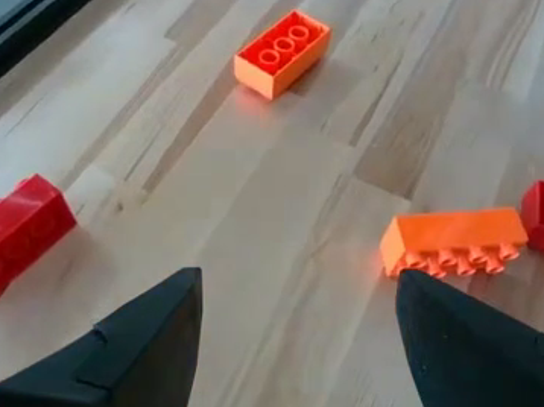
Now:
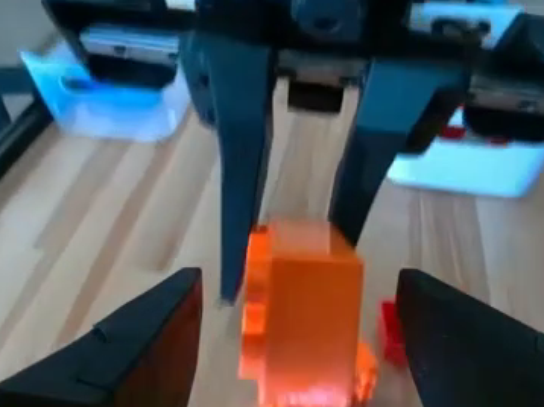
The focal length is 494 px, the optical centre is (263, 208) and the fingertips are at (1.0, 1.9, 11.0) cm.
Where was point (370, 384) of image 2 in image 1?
[510, 256]
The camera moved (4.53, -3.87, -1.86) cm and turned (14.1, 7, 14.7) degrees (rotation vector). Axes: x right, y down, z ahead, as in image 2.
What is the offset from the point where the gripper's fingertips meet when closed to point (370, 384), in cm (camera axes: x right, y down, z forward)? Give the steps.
In image 1: (510, 256)
Lens distortion: small
Without the rotation = (510, 256) rotated by (-14.1, -7, -14.7) degrees = (466, 319)
Parallax in x = 466 - 370 = 96 px
Pixels from centre = 466 - 263 = 203 px
Depth = (focal length * move right - pixels from centre * move ahead) / parallax = (494 * 4.53 - 203 * (-1.86)) / 96 = (2237.82 - (-377.58)) / 96 = 2615.4 / 96 = 27.2 cm
Right of the camera = (x - centre x) * depth / focal length = (370 - 263) * 27.2 / 494 = 5.9 cm
Down from the camera = (y - centre y) * depth / focal length = (384 - 208) * 27.2 / 494 = 9.7 cm
From the fingertips = (right, down, depth) - fingertips = (5.9, 9.7, 27.2) - (1.0, 1.9, 11.0) = (4.9, 7.8, 16.2) cm
Between the fingers? no
